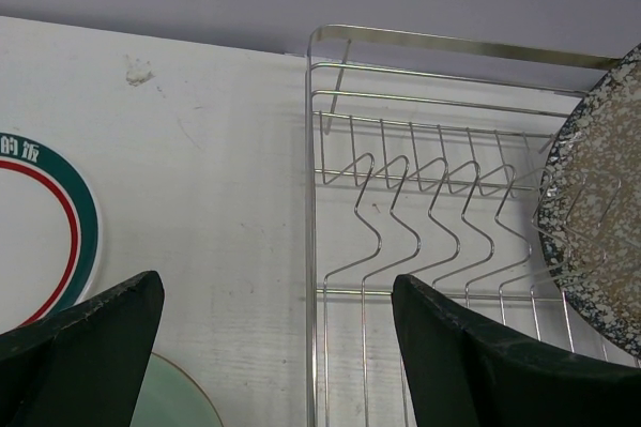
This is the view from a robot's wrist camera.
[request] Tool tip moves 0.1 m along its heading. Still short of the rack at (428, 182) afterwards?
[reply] yes
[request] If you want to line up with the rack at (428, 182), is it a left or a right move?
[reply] Should be right.
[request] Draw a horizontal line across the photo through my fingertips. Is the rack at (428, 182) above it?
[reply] Yes.
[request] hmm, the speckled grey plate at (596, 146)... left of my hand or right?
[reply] The answer is right.
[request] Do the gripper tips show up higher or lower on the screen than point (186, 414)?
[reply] The gripper tips are higher in the picture.
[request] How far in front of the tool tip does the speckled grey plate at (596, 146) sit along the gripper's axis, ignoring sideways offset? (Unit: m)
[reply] 0.21 m from the fingertips.
